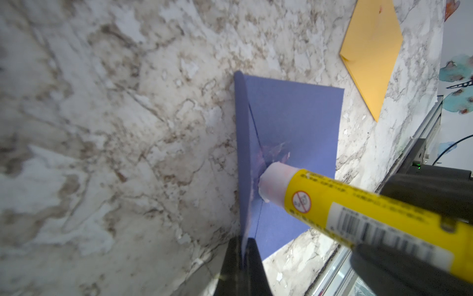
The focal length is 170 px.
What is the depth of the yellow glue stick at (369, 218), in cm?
5.7
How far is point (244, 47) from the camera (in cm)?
8.4
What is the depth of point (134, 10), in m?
0.06
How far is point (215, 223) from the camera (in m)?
0.09
